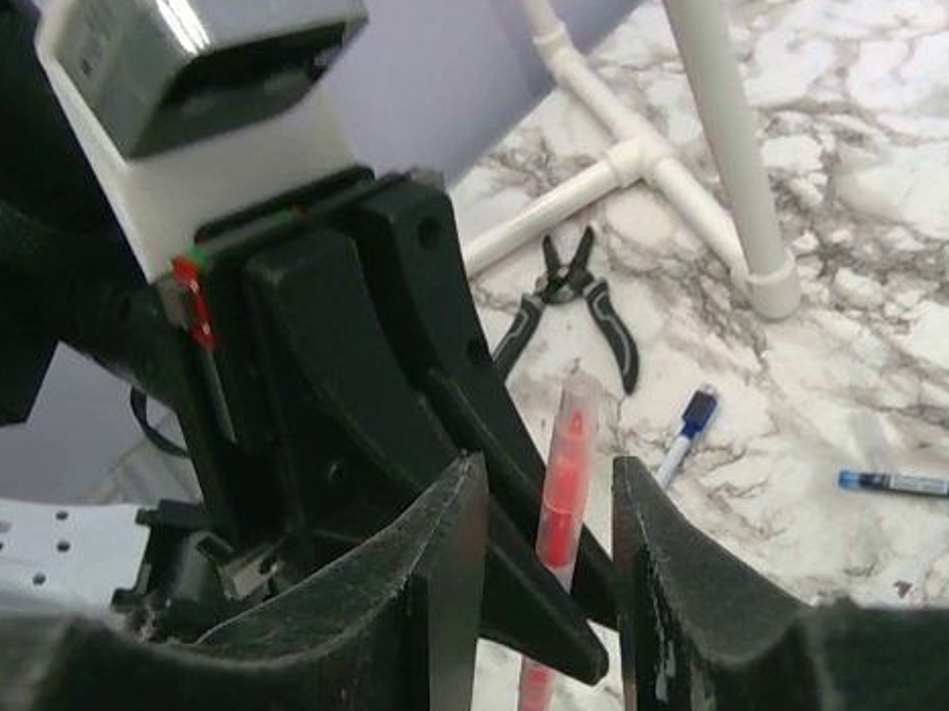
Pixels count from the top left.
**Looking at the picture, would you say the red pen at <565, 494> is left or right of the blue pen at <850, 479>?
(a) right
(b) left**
(b)

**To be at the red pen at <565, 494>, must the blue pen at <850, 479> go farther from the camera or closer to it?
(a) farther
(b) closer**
(b)

